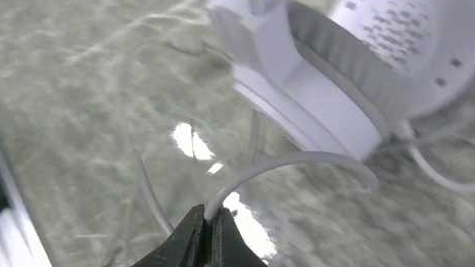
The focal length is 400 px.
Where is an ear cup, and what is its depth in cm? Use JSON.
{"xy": [367, 80], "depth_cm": 18.7}
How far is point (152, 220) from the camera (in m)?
0.352
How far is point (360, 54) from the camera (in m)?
0.183
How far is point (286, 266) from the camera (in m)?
0.301
